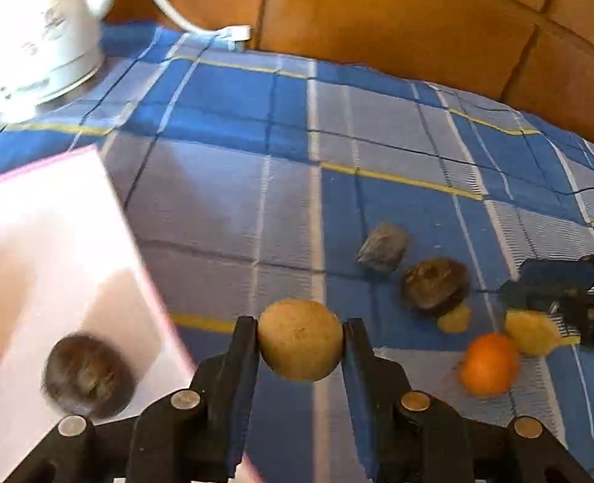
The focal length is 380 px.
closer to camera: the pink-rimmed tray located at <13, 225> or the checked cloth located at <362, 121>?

pink-rimmed tray

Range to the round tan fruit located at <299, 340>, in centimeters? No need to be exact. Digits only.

10

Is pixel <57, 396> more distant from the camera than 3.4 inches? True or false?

True.

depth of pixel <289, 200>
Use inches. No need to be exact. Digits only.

11

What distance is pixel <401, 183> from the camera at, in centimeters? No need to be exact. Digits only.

32

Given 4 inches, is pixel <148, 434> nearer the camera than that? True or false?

True.

